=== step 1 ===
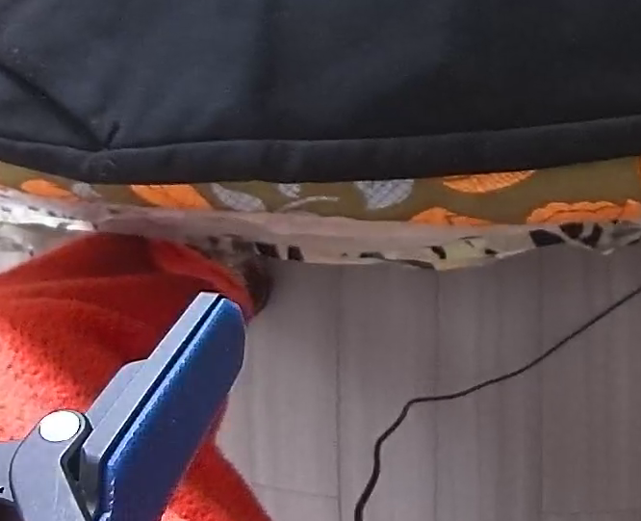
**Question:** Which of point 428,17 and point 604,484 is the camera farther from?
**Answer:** Point 604,484.

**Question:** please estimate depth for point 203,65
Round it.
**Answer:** 21cm.

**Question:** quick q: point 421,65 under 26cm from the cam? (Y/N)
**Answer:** Y.

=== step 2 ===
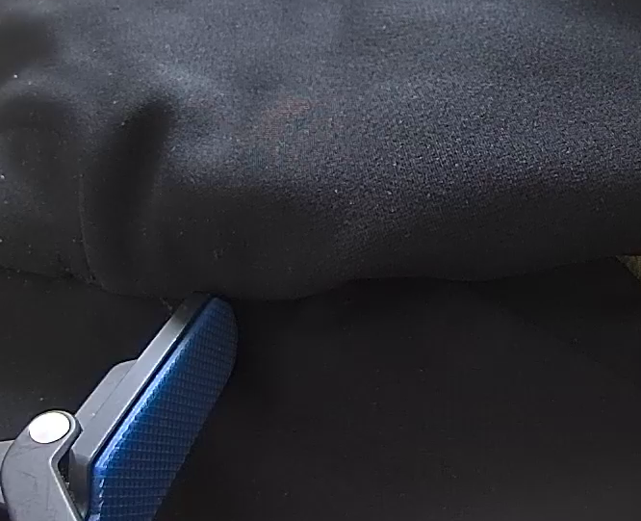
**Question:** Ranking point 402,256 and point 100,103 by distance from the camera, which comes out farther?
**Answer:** Point 100,103.

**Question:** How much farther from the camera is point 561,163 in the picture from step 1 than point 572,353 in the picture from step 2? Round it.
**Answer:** 9cm.

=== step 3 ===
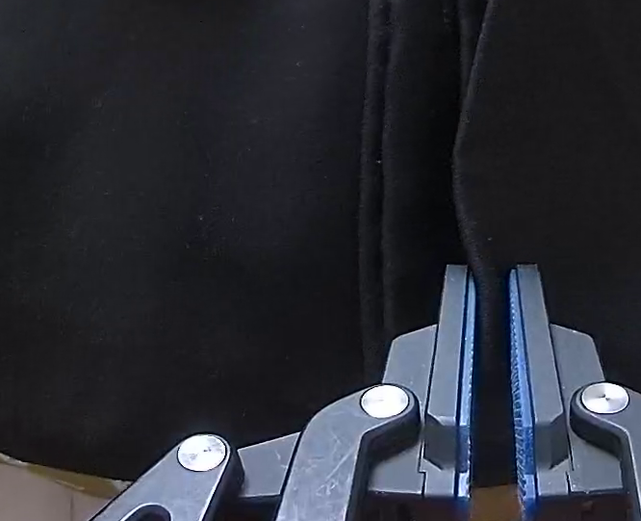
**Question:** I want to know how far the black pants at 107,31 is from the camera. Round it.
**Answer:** 12cm.

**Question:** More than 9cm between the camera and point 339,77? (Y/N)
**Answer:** Y.

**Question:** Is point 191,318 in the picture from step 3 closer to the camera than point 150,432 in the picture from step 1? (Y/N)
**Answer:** N.

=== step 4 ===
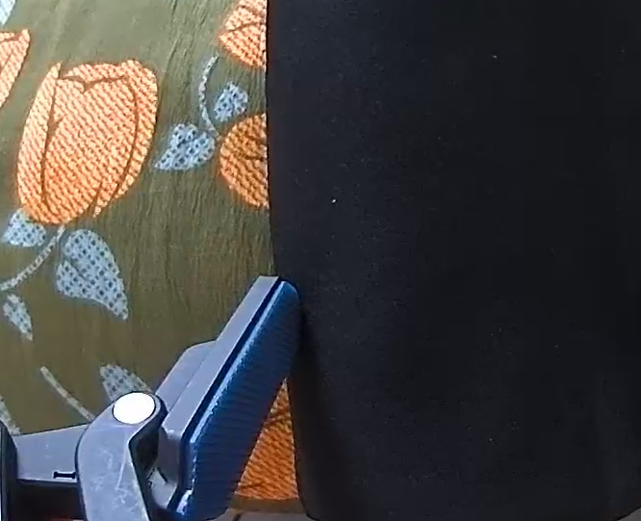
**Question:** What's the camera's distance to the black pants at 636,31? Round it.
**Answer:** 12cm.

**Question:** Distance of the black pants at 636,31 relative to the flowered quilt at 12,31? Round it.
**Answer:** 19cm.

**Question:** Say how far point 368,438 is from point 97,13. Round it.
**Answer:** 14cm.

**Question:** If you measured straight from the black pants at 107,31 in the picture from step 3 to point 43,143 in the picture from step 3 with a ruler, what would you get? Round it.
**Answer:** 3cm.

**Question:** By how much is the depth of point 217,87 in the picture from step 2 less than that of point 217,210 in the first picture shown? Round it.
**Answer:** 13cm.

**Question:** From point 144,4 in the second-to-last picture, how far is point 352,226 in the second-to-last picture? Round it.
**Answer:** 7cm.

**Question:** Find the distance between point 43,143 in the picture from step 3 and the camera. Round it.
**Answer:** 12cm.

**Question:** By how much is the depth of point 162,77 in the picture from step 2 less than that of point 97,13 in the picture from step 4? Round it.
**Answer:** 4cm.

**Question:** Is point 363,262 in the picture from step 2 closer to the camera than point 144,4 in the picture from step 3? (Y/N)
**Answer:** Y.

